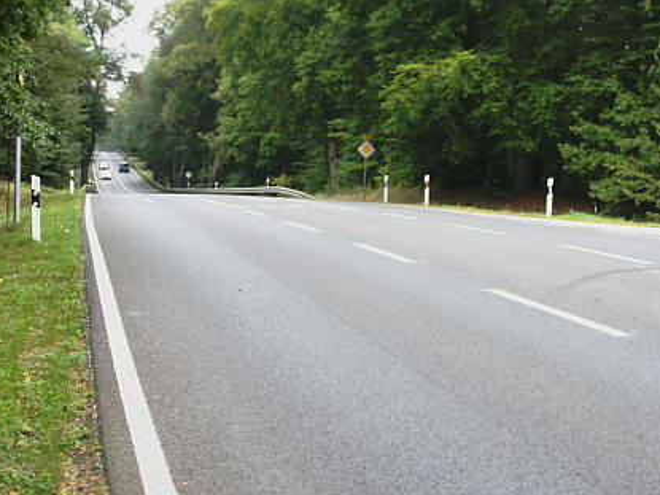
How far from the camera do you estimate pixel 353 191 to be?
42.3 metres

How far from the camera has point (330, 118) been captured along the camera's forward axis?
1736 inches

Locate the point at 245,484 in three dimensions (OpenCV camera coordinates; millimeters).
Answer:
(-381, 1089, 3934)

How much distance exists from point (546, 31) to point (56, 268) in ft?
84.9

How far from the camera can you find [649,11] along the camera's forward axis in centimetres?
2893

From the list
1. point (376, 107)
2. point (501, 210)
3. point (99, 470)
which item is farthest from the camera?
point (376, 107)

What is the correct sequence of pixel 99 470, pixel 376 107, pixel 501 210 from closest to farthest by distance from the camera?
pixel 99 470 < pixel 501 210 < pixel 376 107

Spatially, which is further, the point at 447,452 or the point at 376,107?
the point at 376,107

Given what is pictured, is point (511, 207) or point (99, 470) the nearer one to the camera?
point (99, 470)

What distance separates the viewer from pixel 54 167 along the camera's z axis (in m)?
37.4

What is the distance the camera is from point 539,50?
31210 millimetres

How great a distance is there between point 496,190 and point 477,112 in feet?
19.1

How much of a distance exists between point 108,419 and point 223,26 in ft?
135

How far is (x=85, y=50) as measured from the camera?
118 feet

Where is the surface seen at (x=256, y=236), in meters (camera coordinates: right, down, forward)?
(-1.30, -0.22, 15.11)

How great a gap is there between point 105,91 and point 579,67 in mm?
41464

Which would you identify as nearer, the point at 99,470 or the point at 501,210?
the point at 99,470

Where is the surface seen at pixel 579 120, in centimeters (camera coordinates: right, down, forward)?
(936, -477, 3032)

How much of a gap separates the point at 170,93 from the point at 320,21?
1495 inches

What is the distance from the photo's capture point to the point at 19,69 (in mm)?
12624

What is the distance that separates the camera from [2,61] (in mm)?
10633

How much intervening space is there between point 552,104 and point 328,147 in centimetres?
1824

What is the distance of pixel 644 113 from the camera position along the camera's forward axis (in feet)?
91.7
